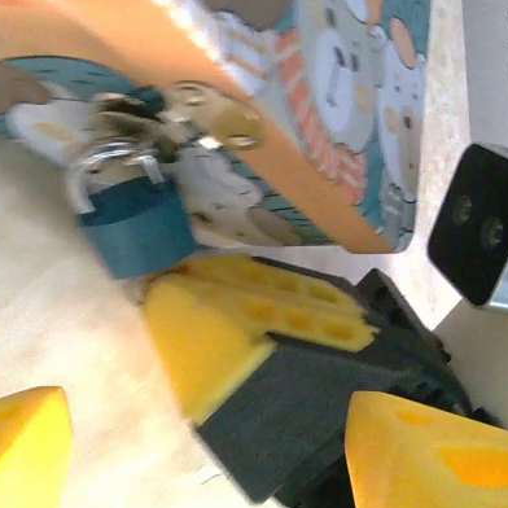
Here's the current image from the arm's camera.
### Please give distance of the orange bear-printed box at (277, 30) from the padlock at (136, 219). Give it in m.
0.051 m

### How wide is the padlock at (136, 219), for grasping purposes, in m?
0.024 m

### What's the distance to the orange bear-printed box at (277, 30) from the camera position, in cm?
9.2 cm

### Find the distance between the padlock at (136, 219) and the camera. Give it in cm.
11.8 cm

